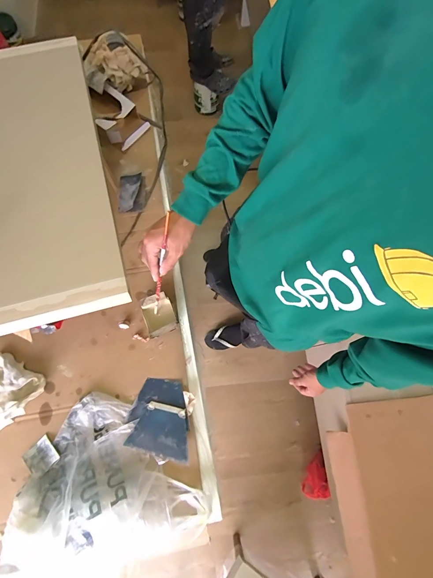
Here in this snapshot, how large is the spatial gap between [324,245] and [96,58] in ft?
2.924

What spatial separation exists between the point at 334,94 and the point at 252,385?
52.39 inches

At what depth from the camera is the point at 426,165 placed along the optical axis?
0.186m

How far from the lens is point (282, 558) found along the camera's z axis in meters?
1.186

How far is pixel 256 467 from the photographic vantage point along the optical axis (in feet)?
4.274

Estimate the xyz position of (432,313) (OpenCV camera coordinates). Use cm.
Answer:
(17.4, 1.9, 22.9)

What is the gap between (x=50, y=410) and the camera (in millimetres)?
632

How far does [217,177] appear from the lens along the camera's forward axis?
0.485 metres

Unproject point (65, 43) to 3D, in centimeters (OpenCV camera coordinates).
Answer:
(-32.3, -52.3, 60.4)

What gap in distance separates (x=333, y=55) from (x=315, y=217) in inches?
5.17

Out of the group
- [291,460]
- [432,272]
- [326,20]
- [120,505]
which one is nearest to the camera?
[432,272]

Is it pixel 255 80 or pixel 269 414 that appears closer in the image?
pixel 255 80

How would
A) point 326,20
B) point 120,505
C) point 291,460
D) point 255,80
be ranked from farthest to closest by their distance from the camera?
point 291,460
point 120,505
point 255,80
point 326,20

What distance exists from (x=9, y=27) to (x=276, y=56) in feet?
7.526

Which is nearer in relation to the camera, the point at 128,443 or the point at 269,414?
the point at 128,443

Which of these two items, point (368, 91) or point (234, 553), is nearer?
point (368, 91)

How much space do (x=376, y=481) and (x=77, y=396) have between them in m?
0.865

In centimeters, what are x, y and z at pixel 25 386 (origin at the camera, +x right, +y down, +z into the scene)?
(-41.9, 21.5, 62.4)

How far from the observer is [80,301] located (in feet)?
1.545

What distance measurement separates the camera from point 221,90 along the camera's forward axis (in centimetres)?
166.3

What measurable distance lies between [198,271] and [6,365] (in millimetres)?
974

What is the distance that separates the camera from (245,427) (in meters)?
1.346

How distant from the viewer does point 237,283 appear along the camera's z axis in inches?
23.63
